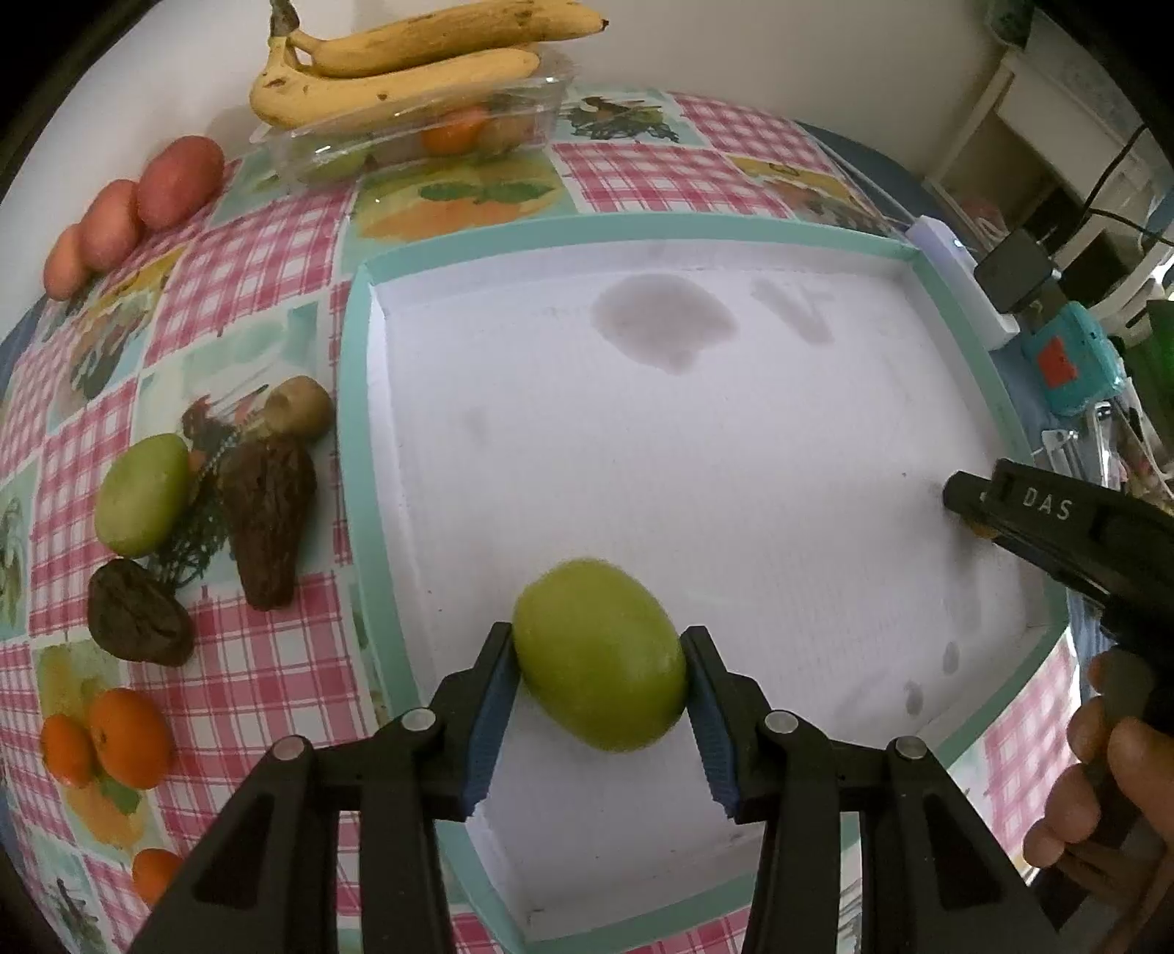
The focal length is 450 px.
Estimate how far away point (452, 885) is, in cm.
10.4
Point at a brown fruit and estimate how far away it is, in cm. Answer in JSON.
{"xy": [299, 406], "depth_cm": 12.2}
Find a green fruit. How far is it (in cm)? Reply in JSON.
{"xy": [599, 654], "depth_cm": 9.0}
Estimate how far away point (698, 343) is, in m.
0.165
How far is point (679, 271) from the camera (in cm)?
17.4
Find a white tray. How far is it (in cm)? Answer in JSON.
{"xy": [734, 454], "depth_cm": 15.3}
